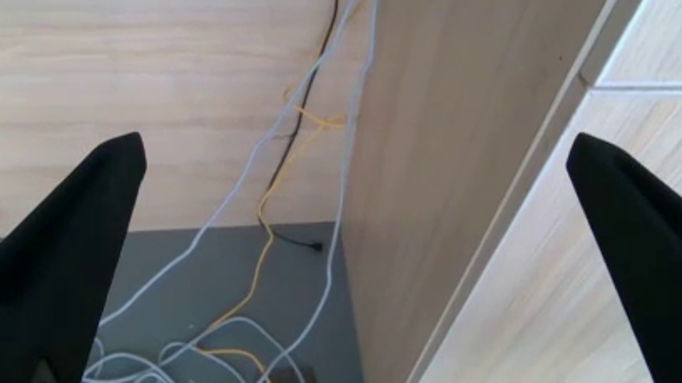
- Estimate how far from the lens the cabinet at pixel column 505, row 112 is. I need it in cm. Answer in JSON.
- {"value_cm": 44.7}
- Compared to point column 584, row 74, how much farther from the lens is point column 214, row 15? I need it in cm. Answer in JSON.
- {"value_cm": 45.1}
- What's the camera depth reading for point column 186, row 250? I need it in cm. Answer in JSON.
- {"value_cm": 111.3}
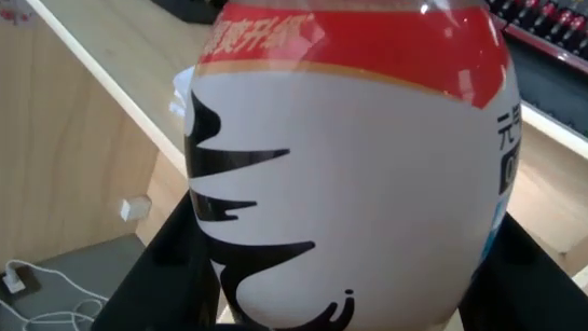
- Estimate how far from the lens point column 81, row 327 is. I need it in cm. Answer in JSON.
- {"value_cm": 106.3}
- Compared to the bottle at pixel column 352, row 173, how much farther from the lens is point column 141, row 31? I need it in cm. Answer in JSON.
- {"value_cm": 56.1}
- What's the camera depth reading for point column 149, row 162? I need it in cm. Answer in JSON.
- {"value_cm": 119.1}
